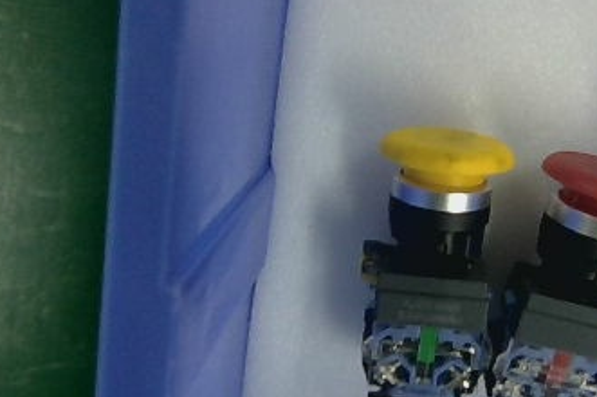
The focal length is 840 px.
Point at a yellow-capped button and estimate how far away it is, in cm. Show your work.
Location: (440, 159)
Edges: (387, 155), (513, 165)
Size in pixels = √((513 − 387)² + (165 − 155)²) = 126 px
Physical size ≈ 3.7 cm
Depth = focal length × physical size ÷ size in pixels = 840 × 3.7 ÷ 126 = 24.7 cm
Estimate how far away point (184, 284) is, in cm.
16.9
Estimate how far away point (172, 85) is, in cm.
14.8
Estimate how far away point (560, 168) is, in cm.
24.0
